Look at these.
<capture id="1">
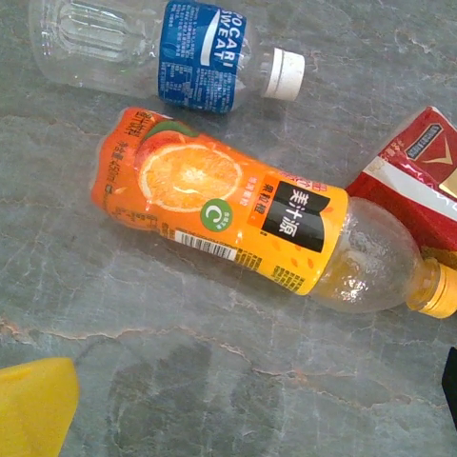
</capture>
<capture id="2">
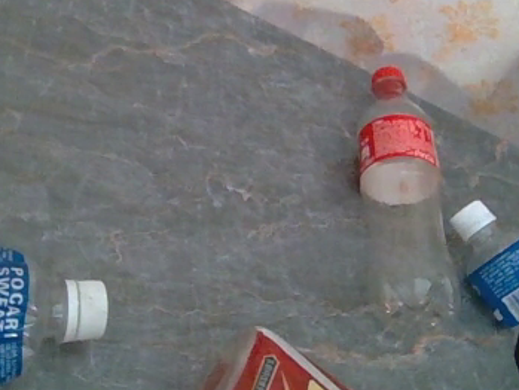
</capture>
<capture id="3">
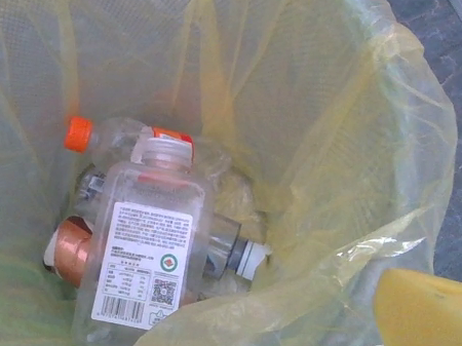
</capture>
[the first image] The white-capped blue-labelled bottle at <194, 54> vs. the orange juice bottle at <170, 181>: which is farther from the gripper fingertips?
The white-capped blue-labelled bottle
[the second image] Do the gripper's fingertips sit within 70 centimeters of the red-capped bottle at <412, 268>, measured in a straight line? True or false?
True
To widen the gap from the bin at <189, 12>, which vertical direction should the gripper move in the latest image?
Down
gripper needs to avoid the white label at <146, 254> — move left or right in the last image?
Right
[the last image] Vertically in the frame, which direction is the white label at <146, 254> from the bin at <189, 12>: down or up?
Down
